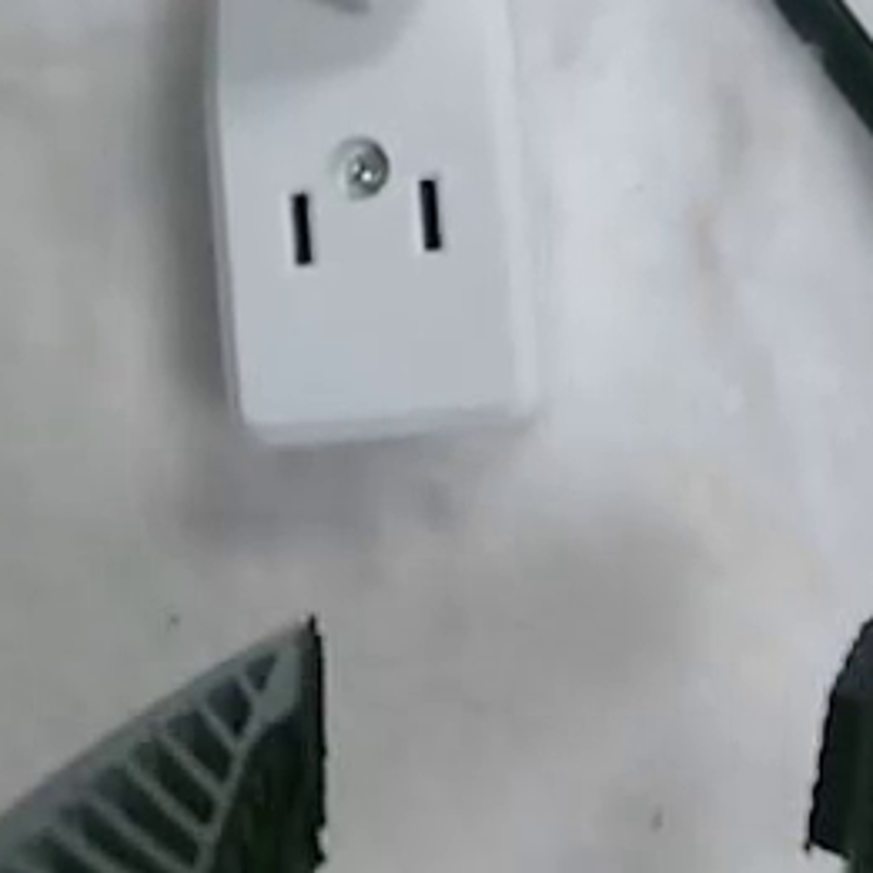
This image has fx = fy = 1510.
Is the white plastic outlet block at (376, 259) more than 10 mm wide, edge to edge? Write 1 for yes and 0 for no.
1

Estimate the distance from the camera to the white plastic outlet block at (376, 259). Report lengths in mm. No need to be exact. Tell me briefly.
136 mm or so.

